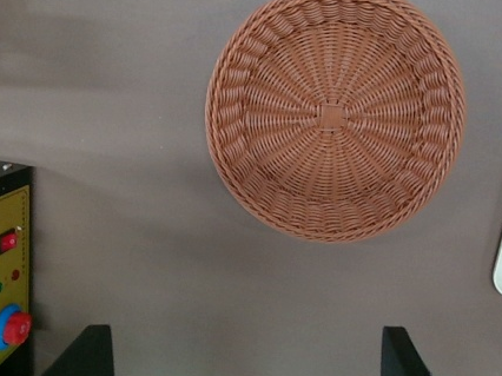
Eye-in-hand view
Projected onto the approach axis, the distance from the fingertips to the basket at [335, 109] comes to 40.8 cm.
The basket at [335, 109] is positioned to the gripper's right.
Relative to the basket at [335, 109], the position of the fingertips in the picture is lower.
